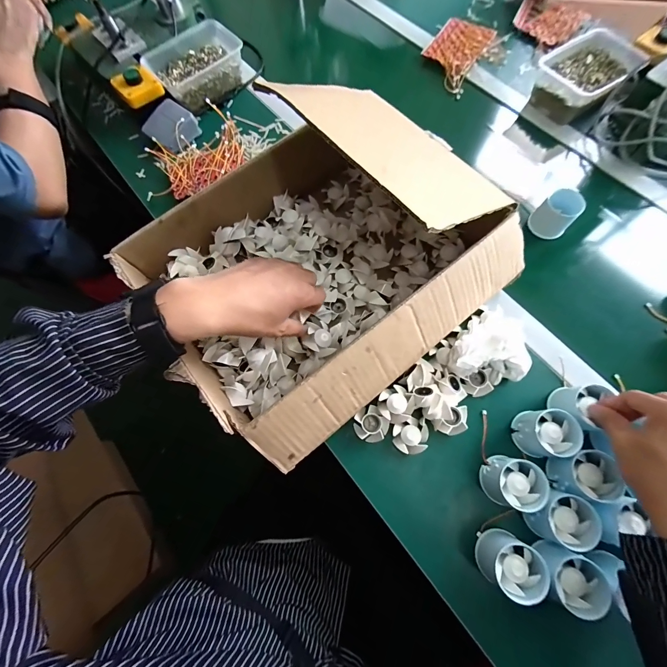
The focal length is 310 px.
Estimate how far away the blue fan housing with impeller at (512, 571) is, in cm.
33.4
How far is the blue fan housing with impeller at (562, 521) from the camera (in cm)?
34.3
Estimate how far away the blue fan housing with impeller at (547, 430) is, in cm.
36.7
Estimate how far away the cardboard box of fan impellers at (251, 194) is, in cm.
41.0
